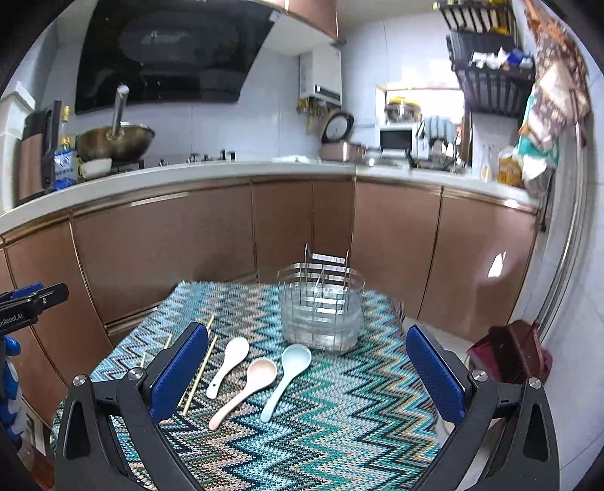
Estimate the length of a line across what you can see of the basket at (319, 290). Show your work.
Real size ≈ 14.1 cm
Edge pixels: (278, 298), (361, 300)
Size in the image = √((361 − 278)² + (300 − 298)²) = 83 px
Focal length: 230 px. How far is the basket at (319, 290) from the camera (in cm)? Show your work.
Depth = focal length × real size ÷ size in the image = 230 × 14.1 ÷ 83 = 39.1 cm
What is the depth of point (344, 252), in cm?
121.3
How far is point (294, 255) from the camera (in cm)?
95.3
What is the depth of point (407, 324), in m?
1.098
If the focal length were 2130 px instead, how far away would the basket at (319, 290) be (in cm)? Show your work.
Depth = focal length × real size ÷ size in the image = 2130 × 14.1 ÷ 83 = 361.8 cm
